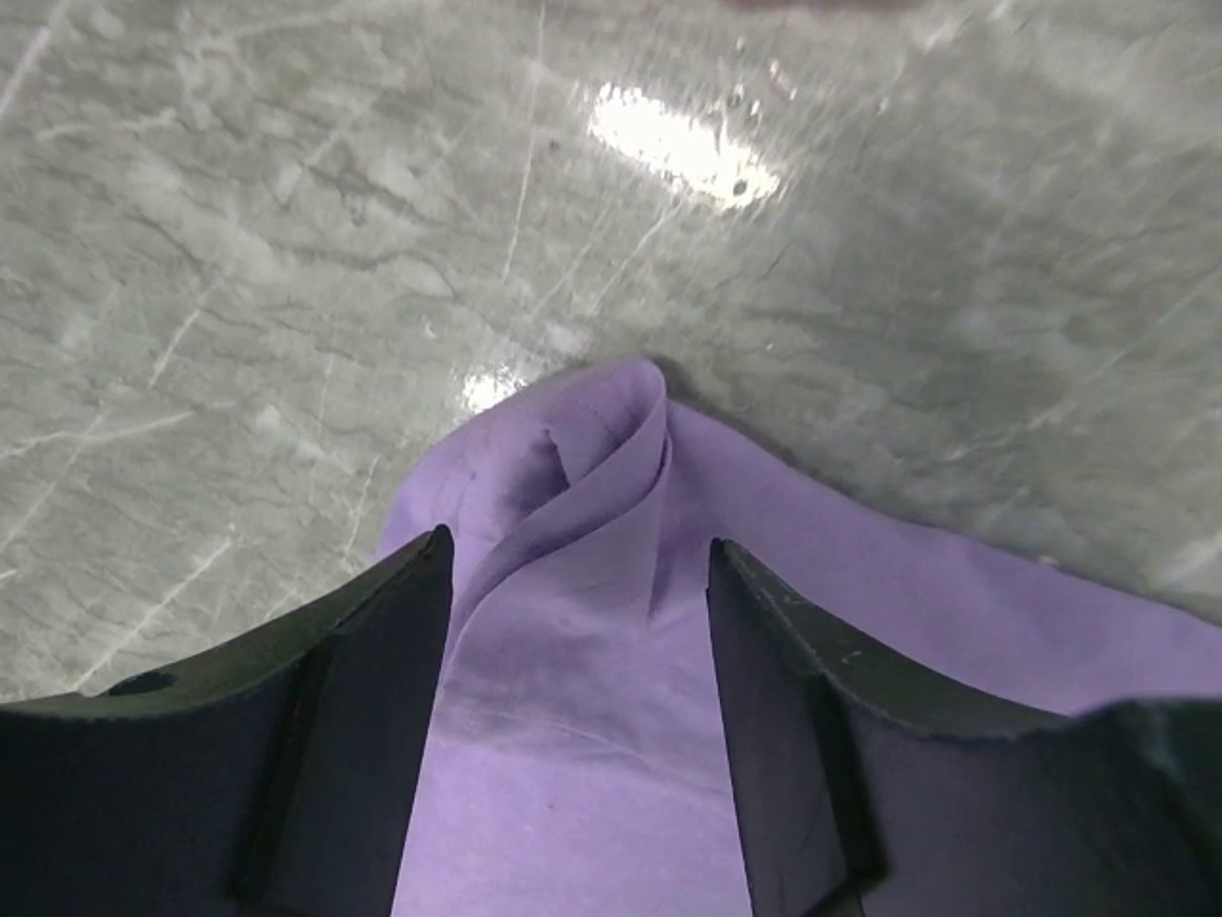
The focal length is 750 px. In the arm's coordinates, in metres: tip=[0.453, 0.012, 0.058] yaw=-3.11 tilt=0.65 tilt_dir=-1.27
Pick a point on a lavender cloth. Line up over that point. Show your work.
Lavender cloth: at (575, 793)
Spot straight below the gripper: (604, 514)
Error right in the picture ≈ -0.013 m
Error up in the picture ≈ -0.097 m
Picture right, in the arm's axes = (cos(yaw), sin(yaw)) = (cos(-3.11), sin(-3.11)) = (-1.000, -0.032)
Picture up, in the arm's axes = (-sin(yaw), cos(yaw)) = (0.032, -1.000)
Move = error right × picture right + error up × picture up = -0.013 × (-1.000, -0.032) + (-0.097) × (0.032, -1.000) = (0.010, 0.097) m
New position = tip + move = (0.453, 0.012) + (0.010, 0.097) = (0.463, 0.109) m
Distance to move = √(0.010² + 0.097²) = 0.098 m
Lined up before the move (within 0.02 m)? 0.098 ≥ 0.02, so no
